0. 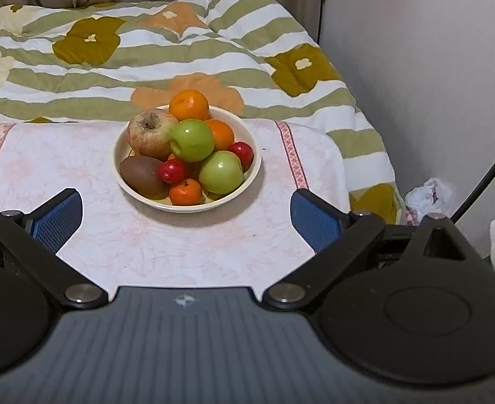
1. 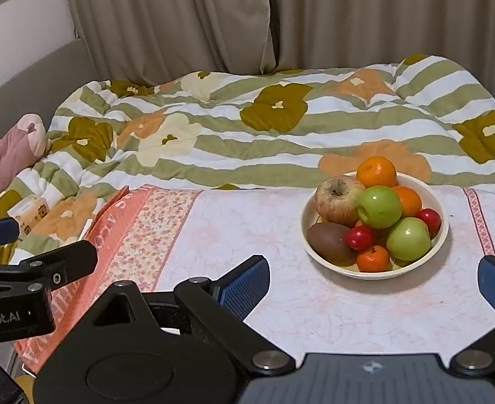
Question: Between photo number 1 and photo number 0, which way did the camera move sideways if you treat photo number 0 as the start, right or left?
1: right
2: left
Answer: 2

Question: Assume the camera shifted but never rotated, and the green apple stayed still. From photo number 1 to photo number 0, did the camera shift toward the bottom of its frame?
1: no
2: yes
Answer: 2

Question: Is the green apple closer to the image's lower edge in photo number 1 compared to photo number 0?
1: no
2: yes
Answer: 2

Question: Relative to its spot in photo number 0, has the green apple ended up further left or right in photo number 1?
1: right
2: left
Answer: 1

